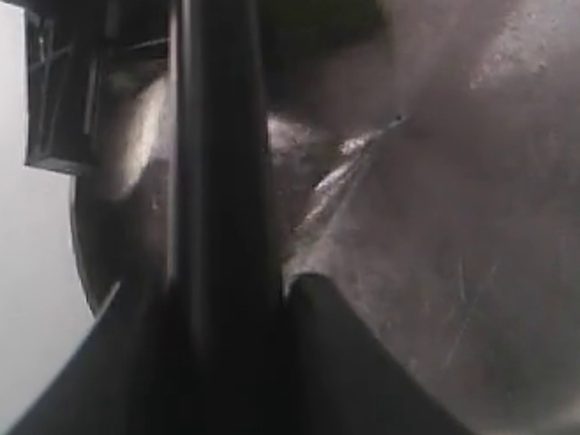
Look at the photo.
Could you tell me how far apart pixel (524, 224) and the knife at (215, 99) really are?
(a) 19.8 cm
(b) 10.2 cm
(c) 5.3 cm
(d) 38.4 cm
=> (a)
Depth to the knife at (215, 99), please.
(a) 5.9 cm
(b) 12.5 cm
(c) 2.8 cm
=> (b)
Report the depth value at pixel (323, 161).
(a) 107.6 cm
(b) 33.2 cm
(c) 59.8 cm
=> (b)
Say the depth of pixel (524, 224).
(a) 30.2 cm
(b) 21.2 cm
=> (a)
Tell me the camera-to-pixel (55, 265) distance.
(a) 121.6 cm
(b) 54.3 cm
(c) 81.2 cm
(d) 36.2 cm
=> (d)
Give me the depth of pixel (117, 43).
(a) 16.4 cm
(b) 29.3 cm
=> (b)
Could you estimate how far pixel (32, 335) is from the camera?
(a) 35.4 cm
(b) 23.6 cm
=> (a)
